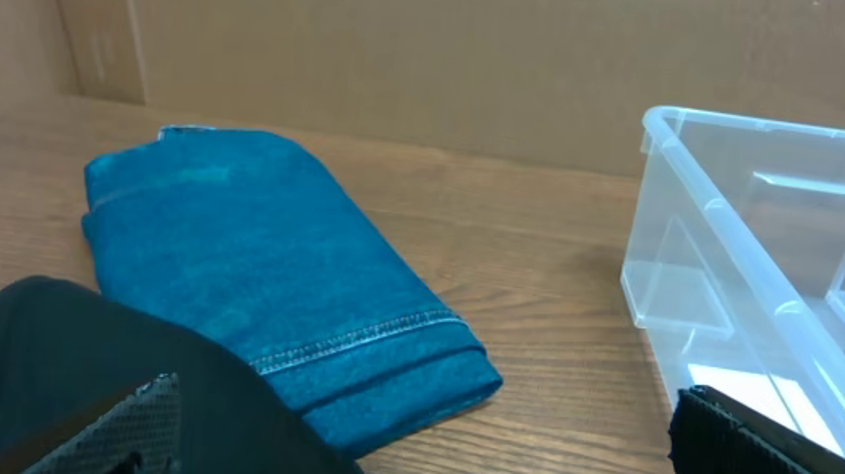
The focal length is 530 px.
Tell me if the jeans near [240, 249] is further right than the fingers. nope
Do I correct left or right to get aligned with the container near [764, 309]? right
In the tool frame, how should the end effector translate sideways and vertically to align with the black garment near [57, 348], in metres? 0.160 to the left; 0.076 down
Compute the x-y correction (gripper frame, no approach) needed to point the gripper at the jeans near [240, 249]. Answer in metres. 0.117 to the left; 0.086 down
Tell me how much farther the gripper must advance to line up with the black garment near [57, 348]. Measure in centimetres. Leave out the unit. 10.6
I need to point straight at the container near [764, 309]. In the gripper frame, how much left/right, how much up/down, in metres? 0.131 to the right; 0.049 down
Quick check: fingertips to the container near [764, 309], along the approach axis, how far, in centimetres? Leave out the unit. 9.7
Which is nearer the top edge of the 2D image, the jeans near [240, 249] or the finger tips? the jeans near [240, 249]
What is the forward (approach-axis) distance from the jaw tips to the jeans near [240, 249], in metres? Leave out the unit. 0.211
